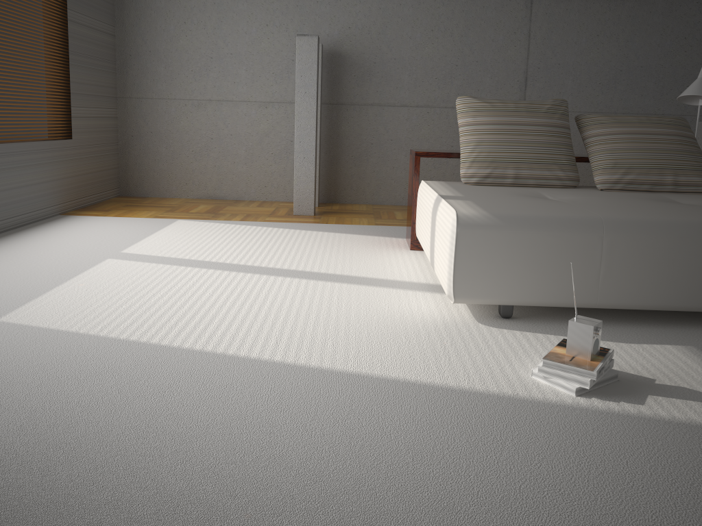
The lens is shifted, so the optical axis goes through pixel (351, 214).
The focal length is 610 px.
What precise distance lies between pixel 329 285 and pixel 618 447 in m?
1.89

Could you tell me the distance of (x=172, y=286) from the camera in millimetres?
3273

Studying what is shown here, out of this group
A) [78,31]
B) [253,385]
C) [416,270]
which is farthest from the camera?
[78,31]

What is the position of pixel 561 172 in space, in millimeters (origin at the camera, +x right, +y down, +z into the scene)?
(1379, -274, 3978)

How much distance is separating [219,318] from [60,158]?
11.3ft

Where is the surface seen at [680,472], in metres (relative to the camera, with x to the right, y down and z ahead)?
(0.89, 0.70, 1.64)

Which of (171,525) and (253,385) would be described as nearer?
(171,525)

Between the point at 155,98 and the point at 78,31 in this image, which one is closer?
the point at 78,31

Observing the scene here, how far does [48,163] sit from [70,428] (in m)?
4.00

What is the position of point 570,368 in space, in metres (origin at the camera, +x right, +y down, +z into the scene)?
(0.77, 0.54, 2.12)

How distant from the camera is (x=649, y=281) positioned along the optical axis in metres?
2.78

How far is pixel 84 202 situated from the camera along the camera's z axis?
19.4 feet

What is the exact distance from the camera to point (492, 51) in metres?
6.50

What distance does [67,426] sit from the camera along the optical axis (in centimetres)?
178

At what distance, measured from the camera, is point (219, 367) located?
7.34ft

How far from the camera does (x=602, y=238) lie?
2.75 metres

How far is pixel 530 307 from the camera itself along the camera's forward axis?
3107 millimetres

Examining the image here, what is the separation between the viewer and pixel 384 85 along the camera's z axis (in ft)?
21.6

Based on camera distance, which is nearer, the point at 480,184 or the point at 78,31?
the point at 480,184

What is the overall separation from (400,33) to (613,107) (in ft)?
8.04

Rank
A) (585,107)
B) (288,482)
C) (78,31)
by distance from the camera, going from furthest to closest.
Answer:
(585,107)
(78,31)
(288,482)

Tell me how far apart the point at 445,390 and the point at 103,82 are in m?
5.43

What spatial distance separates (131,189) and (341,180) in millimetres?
2349
